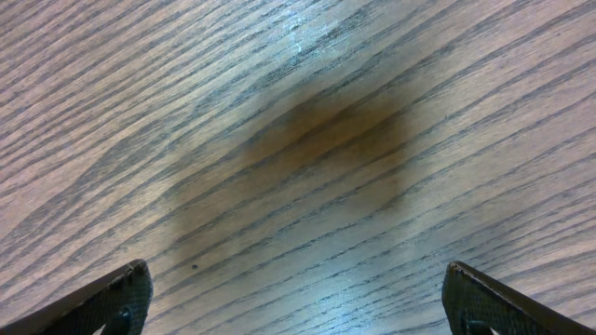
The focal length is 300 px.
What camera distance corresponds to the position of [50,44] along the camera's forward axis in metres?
0.12

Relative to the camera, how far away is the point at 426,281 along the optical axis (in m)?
0.13

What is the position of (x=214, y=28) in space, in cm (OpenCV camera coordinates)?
(-3.1, -5.2, 11.4)

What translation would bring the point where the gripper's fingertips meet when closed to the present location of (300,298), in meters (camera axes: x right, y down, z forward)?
(0.003, 0.025, 0.041)

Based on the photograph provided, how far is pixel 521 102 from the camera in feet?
0.37

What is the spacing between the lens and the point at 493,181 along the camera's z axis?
119 mm

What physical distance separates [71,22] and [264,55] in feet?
0.26

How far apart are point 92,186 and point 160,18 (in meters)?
0.08

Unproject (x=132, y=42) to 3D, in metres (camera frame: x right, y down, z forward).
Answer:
(-0.064, -0.049, 0.118)

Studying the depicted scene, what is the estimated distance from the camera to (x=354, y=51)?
0.11 m

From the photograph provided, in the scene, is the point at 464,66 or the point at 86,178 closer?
the point at 464,66

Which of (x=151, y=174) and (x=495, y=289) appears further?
(x=151, y=174)

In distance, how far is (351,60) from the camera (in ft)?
0.37

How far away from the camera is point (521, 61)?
0.11 meters

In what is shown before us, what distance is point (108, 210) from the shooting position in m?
0.13

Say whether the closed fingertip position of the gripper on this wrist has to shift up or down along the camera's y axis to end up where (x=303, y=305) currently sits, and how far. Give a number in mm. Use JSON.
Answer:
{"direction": "down", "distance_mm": 29}

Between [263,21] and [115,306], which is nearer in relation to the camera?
[115,306]

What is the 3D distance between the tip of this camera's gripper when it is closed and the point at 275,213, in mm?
38

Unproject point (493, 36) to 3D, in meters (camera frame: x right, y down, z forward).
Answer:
(0.071, -0.047, 0.108)

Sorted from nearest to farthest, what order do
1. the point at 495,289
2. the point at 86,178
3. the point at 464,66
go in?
the point at 495,289 → the point at 464,66 → the point at 86,178

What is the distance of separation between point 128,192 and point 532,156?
0.17 m

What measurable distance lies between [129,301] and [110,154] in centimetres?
7.1

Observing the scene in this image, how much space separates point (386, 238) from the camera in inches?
5.01

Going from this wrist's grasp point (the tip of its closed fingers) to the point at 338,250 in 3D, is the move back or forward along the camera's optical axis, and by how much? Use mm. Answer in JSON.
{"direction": "forward", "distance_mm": 35}

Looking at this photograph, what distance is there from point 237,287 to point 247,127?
0.07 meters

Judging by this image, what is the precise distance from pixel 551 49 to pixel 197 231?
154mm

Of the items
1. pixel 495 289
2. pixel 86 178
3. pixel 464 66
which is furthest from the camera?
pixel 86 178
